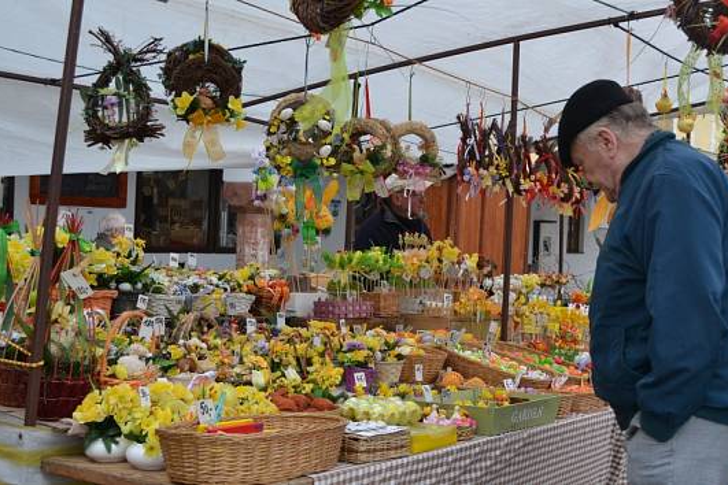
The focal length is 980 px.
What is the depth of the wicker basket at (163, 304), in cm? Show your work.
Endpoints: (146, 301), (183, 305)
Actual span: about 20.1 cm
Span in the image = sqrt((183 - 146)^2 + (305 - 301)^2) = 37 px
Distance = focal length * actual span / span in the image = 980 * 20.1 / 37 = 532.4 cm
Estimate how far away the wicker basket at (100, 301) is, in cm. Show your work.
Endpoints: (83, 300), (112, 309)
Actual span: about 15.3 cm
Span in the image = sqrt((112 - 83)^2 + (309 - 300)^2) = 30 px
Distance = focal length * actual span / span in the image = 980 * 15.3 / 30 = 499.8 cm
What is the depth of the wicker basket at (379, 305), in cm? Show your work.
Endpoints: (361, 296), (399, 296)
Actual span: about 25.0 cm
Span in the image = 399 - 361 = 38 px
Distance = focal length * actual span / span in the image = 980 * 25.0 / 38 = 644.7 cm
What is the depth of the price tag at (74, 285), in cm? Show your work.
Endpoints: (66, 270), (87, 297)
Actual span: about 11.9 cm
Span in the image = sqrt((87 - 66)^2 + (297 - 270)^2) = 34 px
Distance = focal length * actual span / span in the image = 980 * 11.9 / 34 = 343.0 cm
